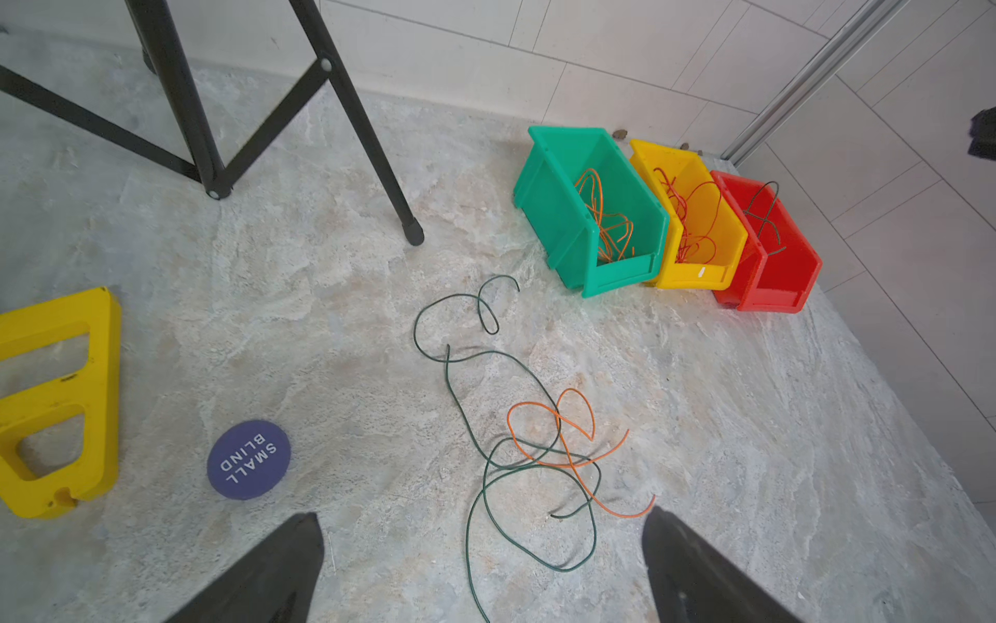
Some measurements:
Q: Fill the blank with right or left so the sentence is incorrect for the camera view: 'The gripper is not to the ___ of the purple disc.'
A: right
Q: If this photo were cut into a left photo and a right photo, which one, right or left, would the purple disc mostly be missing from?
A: right
